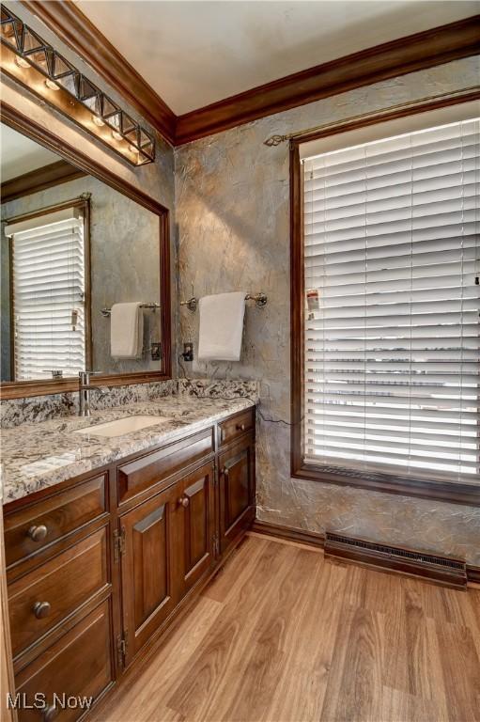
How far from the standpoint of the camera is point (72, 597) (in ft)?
2.91

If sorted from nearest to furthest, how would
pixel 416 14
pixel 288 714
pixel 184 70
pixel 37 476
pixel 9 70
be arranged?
1. pixel 37 476
2. pixel 288 714
3. pixel 9 70
4. pixel 416 14
5. pixel 184 70

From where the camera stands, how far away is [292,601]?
1489mm

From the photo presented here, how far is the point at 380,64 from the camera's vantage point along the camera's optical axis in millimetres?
1654

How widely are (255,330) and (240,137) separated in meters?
1.20

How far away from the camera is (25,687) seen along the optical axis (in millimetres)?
768

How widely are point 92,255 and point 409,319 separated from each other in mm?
1627

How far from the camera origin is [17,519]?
2.44ft

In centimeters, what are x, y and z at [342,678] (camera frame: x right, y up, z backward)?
(36, -111, -114)

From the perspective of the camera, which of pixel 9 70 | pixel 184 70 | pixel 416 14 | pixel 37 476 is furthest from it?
pixel 184 70

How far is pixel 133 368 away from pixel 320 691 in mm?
1596

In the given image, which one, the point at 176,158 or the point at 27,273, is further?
the point at 176,158

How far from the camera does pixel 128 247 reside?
1.85 m

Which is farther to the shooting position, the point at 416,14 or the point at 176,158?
the point at 176,158

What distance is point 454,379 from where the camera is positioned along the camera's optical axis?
5.20 ft

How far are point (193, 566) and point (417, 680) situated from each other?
0.90 metres

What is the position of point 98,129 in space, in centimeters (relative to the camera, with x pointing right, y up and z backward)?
(-70, 113, -159)

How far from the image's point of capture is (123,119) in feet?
5.42

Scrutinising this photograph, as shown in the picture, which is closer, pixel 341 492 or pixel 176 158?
pixel 341 492

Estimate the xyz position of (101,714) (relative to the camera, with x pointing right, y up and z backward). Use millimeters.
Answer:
(-434, -1108, -1020)

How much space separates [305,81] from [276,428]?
6.47 feet

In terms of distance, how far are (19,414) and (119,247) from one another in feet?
3.29

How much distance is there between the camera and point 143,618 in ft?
3.74
